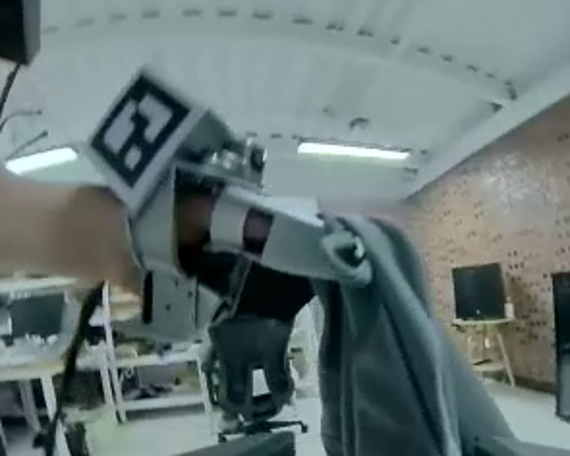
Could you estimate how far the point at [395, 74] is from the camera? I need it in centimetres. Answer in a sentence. In this image, the depth of the point at [395, 74] is roughly 242 cm.
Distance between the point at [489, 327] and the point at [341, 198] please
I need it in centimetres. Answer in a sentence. The Euclidean distance from the point at [489, 327] to the point at [341, 198] measures 274 cm.
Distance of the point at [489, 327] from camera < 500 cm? yes
